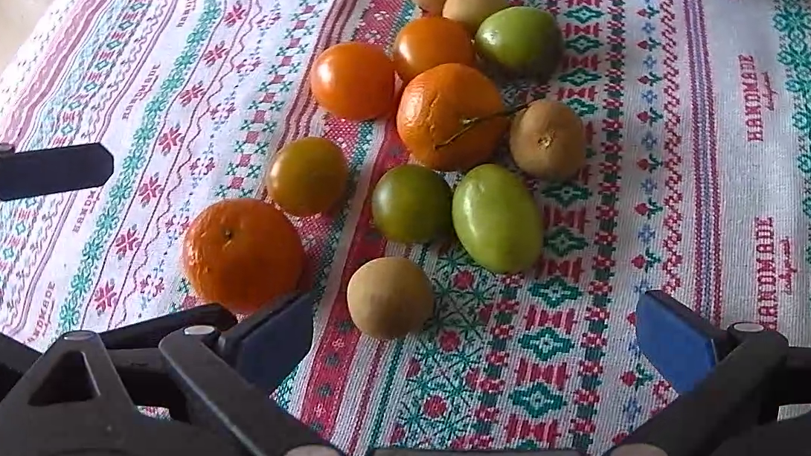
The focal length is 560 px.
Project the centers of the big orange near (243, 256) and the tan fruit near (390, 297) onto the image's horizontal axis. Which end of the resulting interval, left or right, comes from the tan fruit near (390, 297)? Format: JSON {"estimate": "right"}
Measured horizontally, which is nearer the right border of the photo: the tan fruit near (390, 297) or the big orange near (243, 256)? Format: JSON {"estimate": "the tan fruit"}
